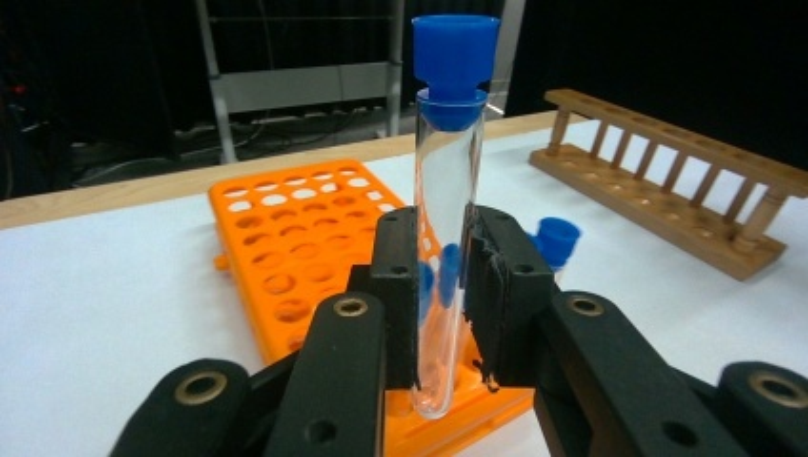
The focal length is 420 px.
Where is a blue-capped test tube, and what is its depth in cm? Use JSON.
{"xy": [456, 39], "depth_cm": 6.2}
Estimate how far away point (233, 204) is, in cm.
29.3
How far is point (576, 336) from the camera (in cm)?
6.4
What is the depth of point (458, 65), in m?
0.065
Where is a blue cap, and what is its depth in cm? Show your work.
Position in the image: (559, 233)
Opposite edges: (538, 234), (572, 251)
Size in the image = √((572 − 538)² + (251 − 234)²) = 38 px
Actual size ≈ 1.5 cm
Depth = focal length × actual size / size in the image = 420 × 1.5 / 38 = 16.6 cm
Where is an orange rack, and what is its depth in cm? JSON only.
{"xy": [298, 214], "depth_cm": 28.5}
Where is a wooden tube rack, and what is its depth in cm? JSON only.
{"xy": [730, 242], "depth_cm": 34.8}
